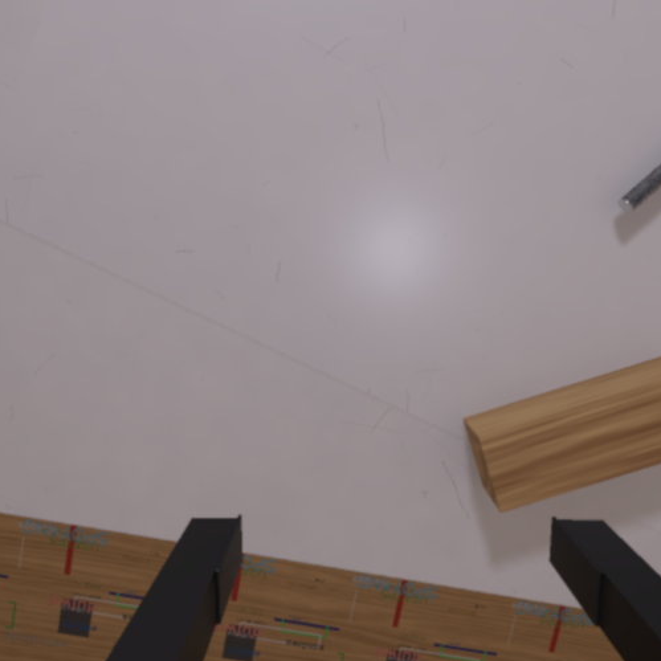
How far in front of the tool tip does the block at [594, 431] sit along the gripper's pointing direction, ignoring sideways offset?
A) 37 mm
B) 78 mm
B
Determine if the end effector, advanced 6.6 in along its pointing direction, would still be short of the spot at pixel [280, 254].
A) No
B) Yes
A
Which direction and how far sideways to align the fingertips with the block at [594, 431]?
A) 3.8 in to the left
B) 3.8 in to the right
B
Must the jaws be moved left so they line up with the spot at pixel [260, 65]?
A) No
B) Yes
B
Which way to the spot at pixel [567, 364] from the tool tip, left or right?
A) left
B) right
B
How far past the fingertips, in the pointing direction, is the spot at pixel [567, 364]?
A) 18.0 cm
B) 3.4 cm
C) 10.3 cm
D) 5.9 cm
C
